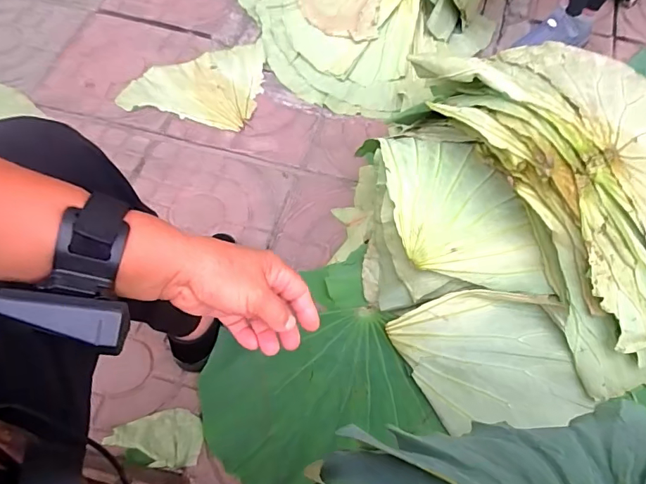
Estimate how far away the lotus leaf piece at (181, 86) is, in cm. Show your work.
Edge pixels: (115, 102), (263, 67)
Actual size ≈ 33.5 cm
Apparent size = √((263 - 115)² + (102 - 67)²) = 152 px
Focal length ≈ 450 px
Distance = focal length · actual size / apparent size = 450 · 33.5 / 152 = 99.2 cm
